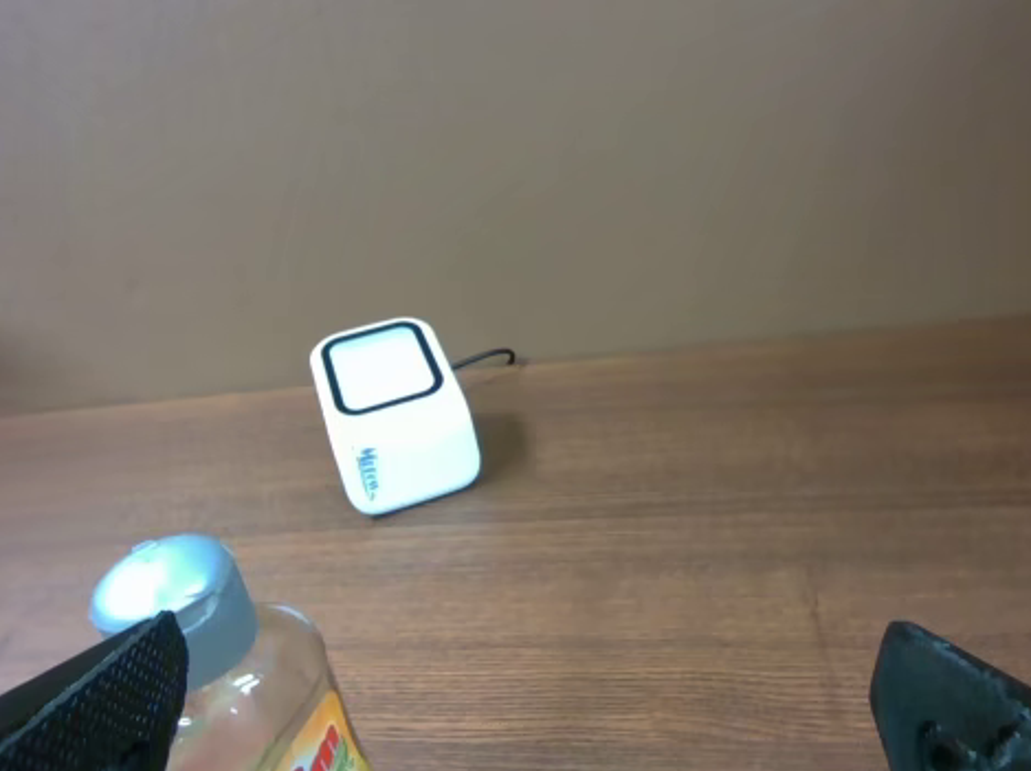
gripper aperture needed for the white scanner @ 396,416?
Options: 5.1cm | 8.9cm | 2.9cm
8.9cm
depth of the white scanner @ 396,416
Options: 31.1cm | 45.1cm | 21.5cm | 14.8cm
45.1cm
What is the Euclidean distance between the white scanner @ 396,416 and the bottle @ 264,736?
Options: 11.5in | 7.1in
11.5in
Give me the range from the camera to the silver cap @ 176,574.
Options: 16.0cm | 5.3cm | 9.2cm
16.0cm
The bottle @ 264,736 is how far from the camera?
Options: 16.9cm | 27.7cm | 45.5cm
16.9cm
